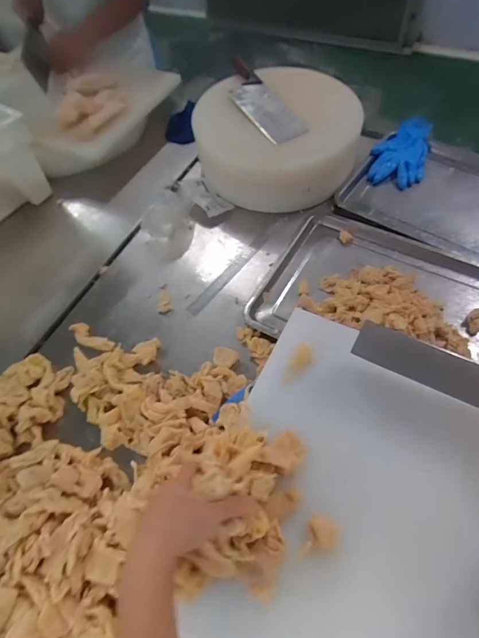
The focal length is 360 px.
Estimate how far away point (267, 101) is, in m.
0.892
